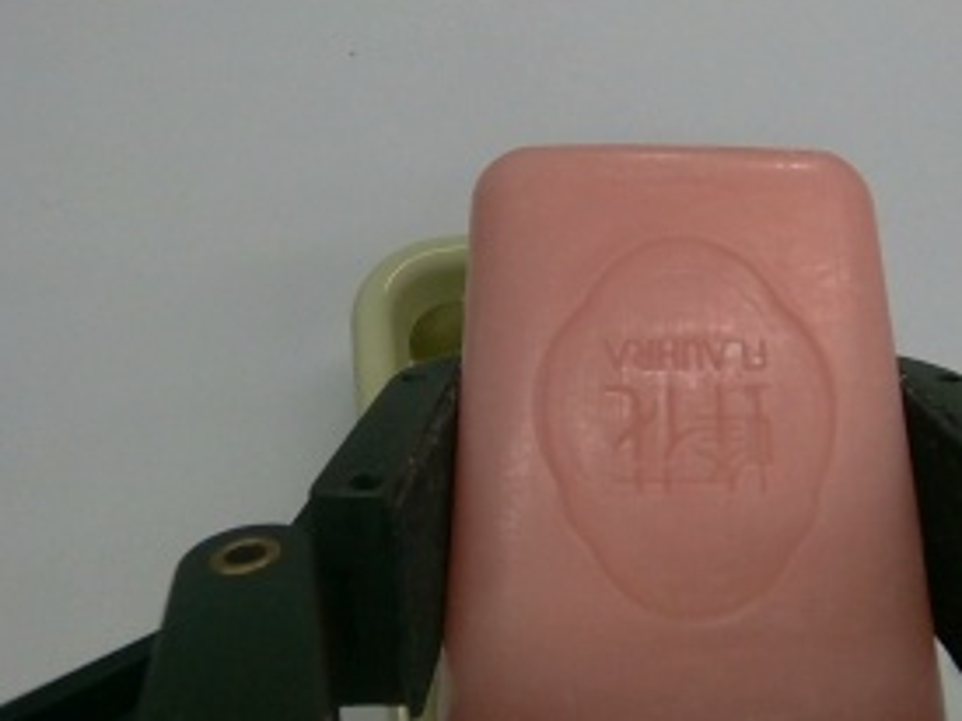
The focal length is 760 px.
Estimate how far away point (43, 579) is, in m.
0.158
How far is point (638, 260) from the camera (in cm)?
8.6
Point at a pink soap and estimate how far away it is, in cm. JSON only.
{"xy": [690, 645], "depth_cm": 7.4}
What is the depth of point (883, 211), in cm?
22.1
